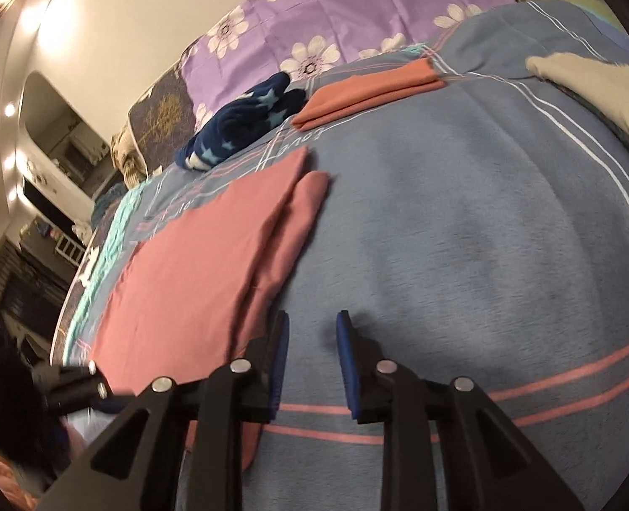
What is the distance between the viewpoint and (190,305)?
21.2 centimetres

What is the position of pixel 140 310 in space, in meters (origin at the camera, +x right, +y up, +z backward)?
(-0.227, -0.073, -0.276)

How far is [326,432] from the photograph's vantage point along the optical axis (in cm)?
10.5

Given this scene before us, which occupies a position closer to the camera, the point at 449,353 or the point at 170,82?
the point at 449,353

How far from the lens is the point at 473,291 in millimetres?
97

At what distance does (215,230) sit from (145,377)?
0.580ft

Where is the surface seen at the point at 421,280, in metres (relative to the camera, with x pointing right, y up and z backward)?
(0.052, -0.012, -0.117)

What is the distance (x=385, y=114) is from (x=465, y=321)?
211 mm

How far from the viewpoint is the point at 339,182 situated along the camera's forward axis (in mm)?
200

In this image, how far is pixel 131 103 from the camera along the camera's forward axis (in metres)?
1.080

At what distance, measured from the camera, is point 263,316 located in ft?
0.530

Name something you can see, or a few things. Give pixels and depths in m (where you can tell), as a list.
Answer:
- beige cloth [595, 86]
- folded orange cloth [373, 90]: 0.239 m
- dark blue star-patterned garment [242, 128]: 0.390 m
- purple flowered cover [335, 32]: 0.637 m

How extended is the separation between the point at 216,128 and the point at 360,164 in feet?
1.016

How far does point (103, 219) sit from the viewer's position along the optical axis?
890mm

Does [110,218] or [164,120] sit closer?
[110,218]

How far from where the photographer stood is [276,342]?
9.4 centimetres

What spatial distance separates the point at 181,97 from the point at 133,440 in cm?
135.6

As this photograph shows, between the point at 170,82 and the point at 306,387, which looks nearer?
the point at 306,387
